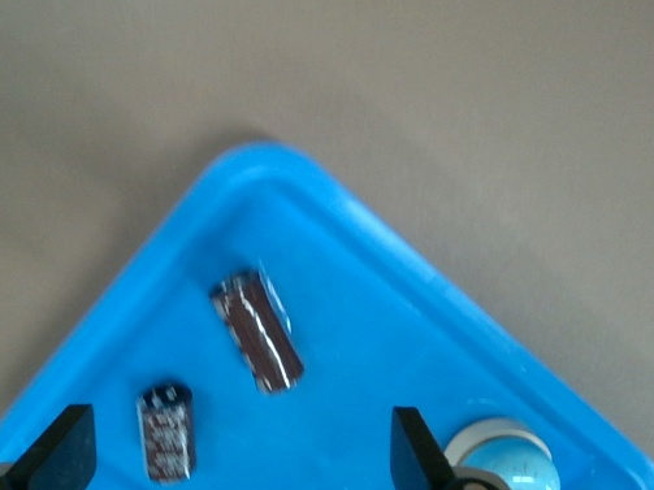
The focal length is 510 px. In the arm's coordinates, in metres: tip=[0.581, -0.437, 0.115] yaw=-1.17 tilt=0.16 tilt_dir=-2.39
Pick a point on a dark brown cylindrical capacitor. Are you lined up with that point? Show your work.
Dark brown cylindrical capacitor: pixel (248, 308)
Going straight down, the gripper lands at: (244, 326)
Offset right in the image ≈ 0.003 m
Offset up in the image ≈ 0.009 m
Image right, in the arm's axes = (cos(yaw), sin(yaw)) = (cos(-1.17), sin(-1.17)) = (0.390, -0.921)
Image up, in the arm's axes = (-sin(yaw), cos(yaw)) = (0.921, 0.390)
Move = offset right * image right + offset up * image up = 0.003 * (0.390, -0.921) + 0.009 * (0.921, 0.390) = (0.009, 0.001) m
New position = tip + move = (0.581, -0.437) + (0.009, 0.001) = (0.590, -0.436) m
Length of the move = sqrt(0.009^2 + 0.001^2) = 0.009 m
Lined up (within 0.02 m)? 0.009 < 0.02, so yes
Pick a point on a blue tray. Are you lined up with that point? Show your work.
Blue tray: pixel (388, 335)
Going straight down, the gripper lands at: (244, 326)
Offset right in the image ≈ 0.081 m
Offset up in the image ≈ -0.020 m
Image right, in the arm's axes = (cos(yaw), sin(yaw)) = (cos(-1.17), sin(-1.17)) = (0.390, -0.921)
Image up, in the arm's axes = (-sin(yaw), cos(yaw)) = (0.921, 0.390)
Move = offset right * image right + offset up * image up = 0.081 * (0.390, -0.921) + (-0.020) * (0.921, 0.390) = (0.013, -0.082) m
New position = tip + move = (0.581, -0.437) + (0.013, -0.082) = (0.594, -0.519) m
Length of the move = sqrt(0.013^2 + (-0.082)^2) = 0.083 m
Lined up (within 0.02 m)? 0.083 >= 0.02, so no
